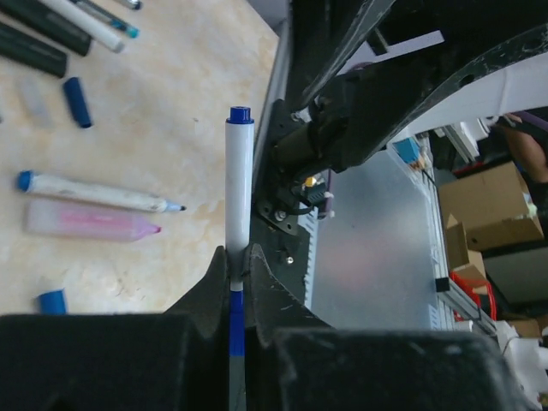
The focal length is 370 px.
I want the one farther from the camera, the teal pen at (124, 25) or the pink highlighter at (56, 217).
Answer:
teal pen
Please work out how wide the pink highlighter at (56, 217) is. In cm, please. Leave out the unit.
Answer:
2.3
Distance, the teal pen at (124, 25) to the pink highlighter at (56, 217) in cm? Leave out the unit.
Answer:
21.6
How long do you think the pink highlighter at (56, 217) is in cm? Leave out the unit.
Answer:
10.2
